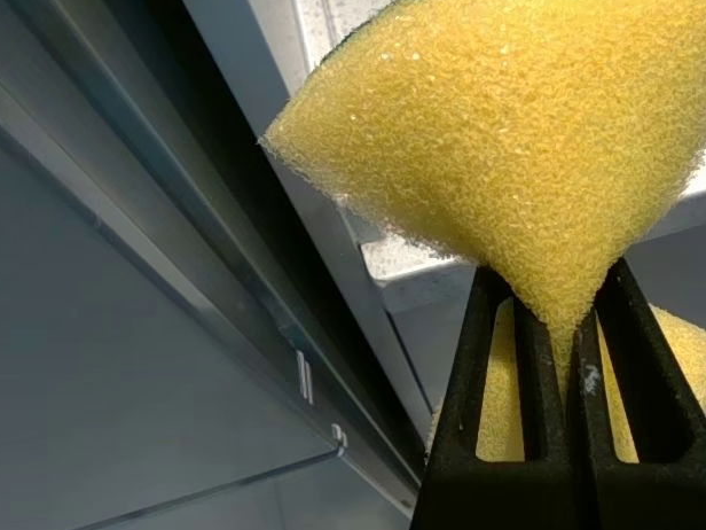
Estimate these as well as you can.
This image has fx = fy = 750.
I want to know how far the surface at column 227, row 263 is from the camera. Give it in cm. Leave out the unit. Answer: 27.4
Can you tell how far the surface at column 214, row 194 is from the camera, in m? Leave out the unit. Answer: 0.261
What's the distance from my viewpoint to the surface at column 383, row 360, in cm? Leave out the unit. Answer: 47.4
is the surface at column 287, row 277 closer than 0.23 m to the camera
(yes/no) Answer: no
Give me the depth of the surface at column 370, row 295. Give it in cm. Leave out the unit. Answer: 40.2
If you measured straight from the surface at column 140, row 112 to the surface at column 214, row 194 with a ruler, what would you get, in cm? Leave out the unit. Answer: 5.0
